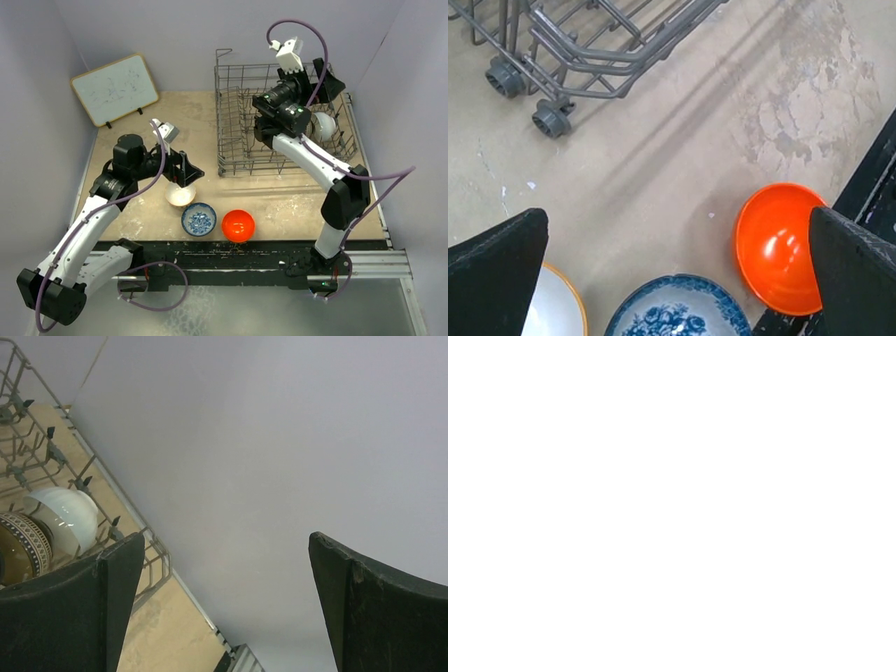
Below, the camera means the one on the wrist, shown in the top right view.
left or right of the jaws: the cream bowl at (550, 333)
Left.
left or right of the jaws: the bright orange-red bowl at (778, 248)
Right.
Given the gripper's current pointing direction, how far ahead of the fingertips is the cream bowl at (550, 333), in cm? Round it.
About 3cm.
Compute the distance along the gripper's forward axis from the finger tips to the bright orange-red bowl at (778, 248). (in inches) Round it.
About 5in.
